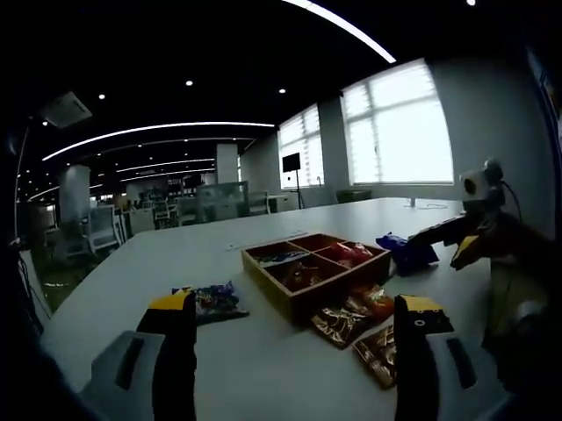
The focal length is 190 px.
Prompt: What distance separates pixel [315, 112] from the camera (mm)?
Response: 3463

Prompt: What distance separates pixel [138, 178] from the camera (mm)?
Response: 4601

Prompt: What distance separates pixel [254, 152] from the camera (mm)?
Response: 5862

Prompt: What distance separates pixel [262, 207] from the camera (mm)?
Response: 3434

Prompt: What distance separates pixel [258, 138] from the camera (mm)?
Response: 5480

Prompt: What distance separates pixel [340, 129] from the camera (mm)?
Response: 2964

